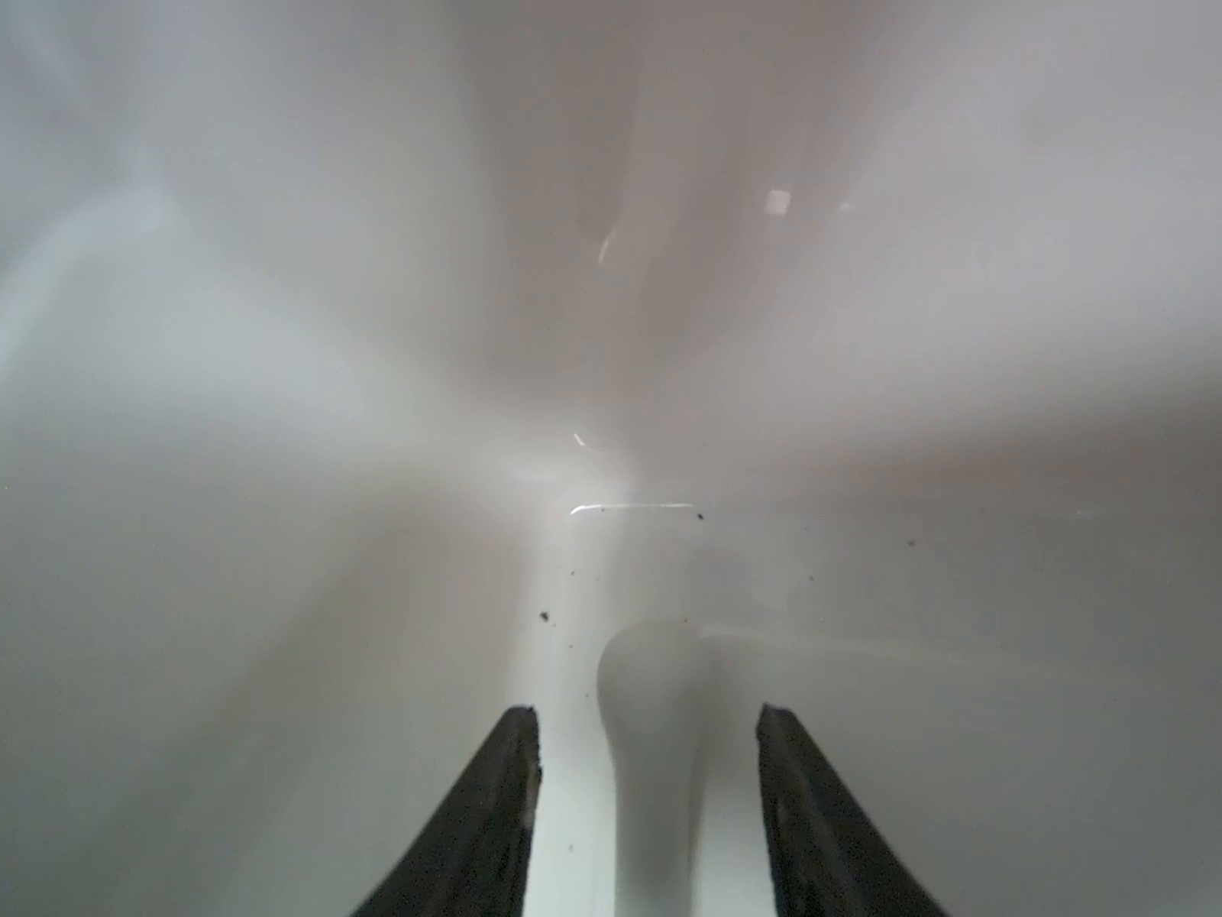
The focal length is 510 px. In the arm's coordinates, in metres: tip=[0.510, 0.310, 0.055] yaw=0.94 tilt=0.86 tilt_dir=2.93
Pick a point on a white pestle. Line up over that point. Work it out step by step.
White pestle: at (654, 763)
Where the gripper would land: (697, 711)
Offset right in the image ~ -0.010 m
Offset up in the image ~ -0.011 m
Image right, in the arm's axes = (cos(yaw), sin(yaw)) = (cos(0.94), sin(0.94)) = (0.590, 0.808)
Image up, in the arm's axes = (-sin(yaw), cos(yaw)) = (-0.808, 0.590)
Move = offset right * image right + offset up * image up = -0.010 * (0.590, 0.808) + (-0.011) * (-0.808, 0.590) = (0.003, -0.015) m
New position = tip + move = (0.510, 0.310) + (0.003, -0.015) = (0.513, 0.295) m
Length of the move = sqrt(0.003**2 + (-0.015)**2) = 0.015 m
Lined up to begin with (within 0.02 m)? 0.015 < 0.02, so yes
